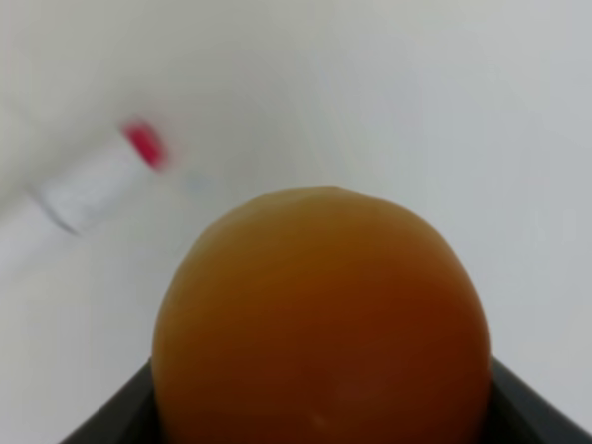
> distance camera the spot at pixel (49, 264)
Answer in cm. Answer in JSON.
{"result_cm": 19.6}
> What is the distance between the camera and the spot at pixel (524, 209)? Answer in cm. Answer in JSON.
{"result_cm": 19.7}
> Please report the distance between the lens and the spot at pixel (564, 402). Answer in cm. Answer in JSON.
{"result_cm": 22.2}
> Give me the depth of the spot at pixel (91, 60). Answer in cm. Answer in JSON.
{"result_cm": 17.4}
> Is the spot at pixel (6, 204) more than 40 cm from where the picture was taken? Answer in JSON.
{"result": false}
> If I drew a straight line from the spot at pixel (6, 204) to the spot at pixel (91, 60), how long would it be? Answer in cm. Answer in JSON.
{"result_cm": 5.3}
